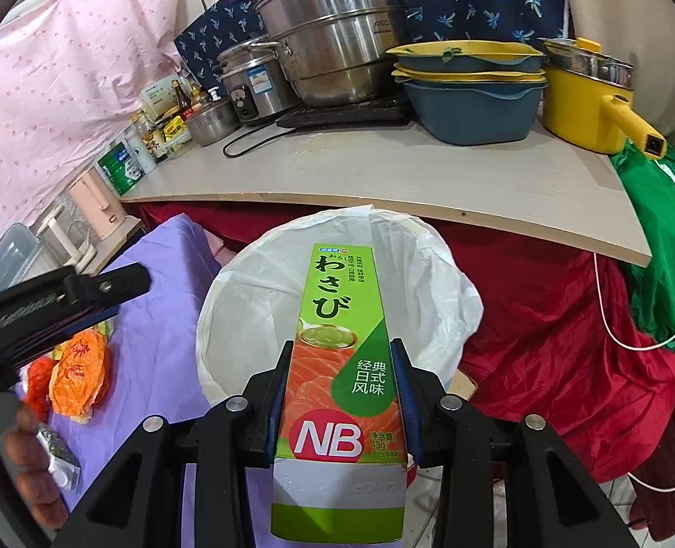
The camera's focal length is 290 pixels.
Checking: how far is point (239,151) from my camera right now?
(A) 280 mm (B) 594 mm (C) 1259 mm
B
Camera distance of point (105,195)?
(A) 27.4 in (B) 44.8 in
A
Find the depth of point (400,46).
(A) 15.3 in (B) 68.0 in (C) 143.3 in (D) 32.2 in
A
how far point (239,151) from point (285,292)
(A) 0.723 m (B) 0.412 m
B
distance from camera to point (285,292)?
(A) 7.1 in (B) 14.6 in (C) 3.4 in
B
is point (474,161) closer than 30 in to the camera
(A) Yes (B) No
A
